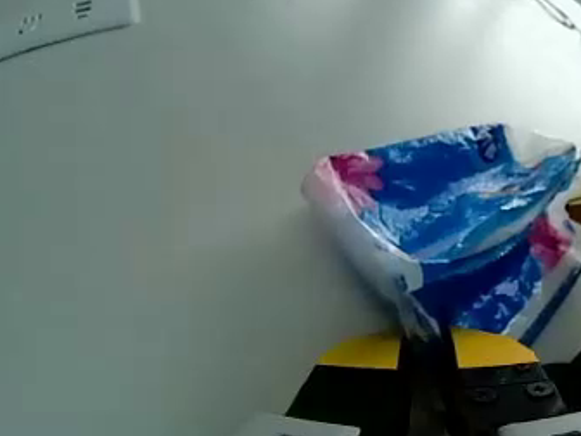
Could you work out the distance between the surface at x=540, y=331 and the surface at x=236, y=76?
19.6 centimeters.
Could you work out the distance between the surface at x=149, y=237 and the surface at x=383, y=279?
8.5 centimeters.
Could you work out the distance between the surface at x=540, y=19 and the surface at x=261, y=211?
63.4 centimeters.
